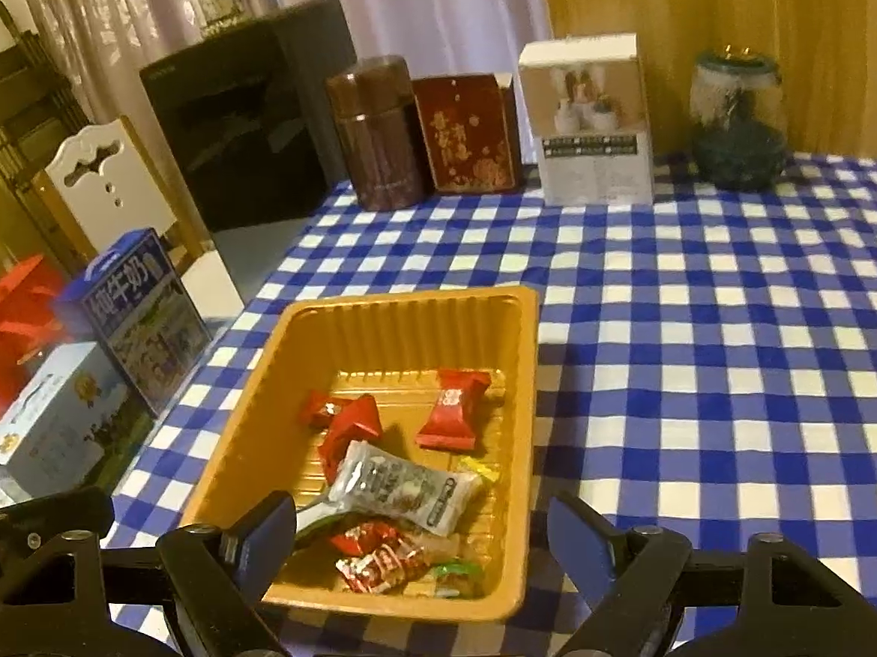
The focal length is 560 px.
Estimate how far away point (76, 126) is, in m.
1.849
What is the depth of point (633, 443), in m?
0.372
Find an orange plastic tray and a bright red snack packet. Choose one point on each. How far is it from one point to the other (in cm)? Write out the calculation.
Orange plastic tray: pixel (384, 347), depth ≈ 47.8 cm
Bright red snack packet: pixel (358, 422), depth ≈ 39.2 cm
Offset in the image plane ≈ 5.7 cm
Depth offset = 47.8 − 39.2 = 8.6 cm
Straight-line distance = √(offset in the image plane² + depth offset²) = √(5.7² + 8.6²) = 10.3 cm
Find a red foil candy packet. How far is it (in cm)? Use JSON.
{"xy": [446, 429], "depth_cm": 40.5}
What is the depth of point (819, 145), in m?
0.595
